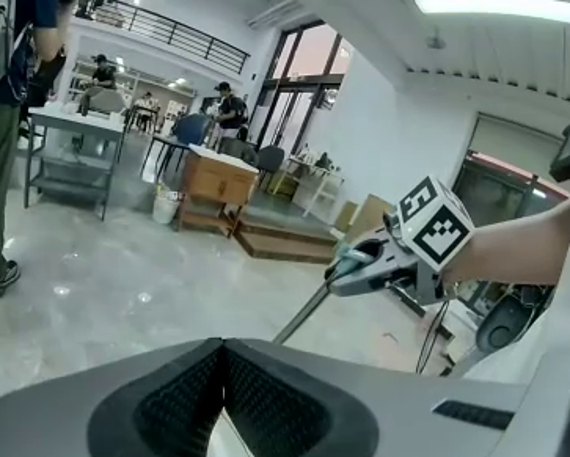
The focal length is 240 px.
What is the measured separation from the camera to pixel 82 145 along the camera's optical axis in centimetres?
200.8

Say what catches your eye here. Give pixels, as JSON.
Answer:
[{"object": "rod", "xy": [303, 316]}]

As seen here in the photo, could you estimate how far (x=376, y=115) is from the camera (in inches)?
141.87

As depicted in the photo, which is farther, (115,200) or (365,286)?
(115,200)

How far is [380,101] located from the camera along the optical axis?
11.677 ft

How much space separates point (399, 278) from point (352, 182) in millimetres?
3707

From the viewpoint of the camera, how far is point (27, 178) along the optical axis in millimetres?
1056

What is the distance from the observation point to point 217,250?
2.030 metres

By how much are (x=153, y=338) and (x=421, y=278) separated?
3.618 feet

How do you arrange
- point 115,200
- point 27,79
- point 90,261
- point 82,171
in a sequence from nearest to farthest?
1. point 27,79
2. point 90,261
3. point 82,171
4. point 115,200

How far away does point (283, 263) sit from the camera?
244.9cm

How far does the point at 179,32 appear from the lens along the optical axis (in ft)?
13.248

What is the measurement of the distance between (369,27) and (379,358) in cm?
357.8

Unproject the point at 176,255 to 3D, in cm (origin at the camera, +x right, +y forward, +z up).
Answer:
(-80.5, 165.0, -20.8)

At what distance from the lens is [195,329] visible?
1129 mm

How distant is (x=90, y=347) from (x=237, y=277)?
1183 mm

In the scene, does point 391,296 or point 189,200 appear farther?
point 391,296

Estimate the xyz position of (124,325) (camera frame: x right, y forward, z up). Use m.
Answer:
(-0.727, 0.899, -0.474)
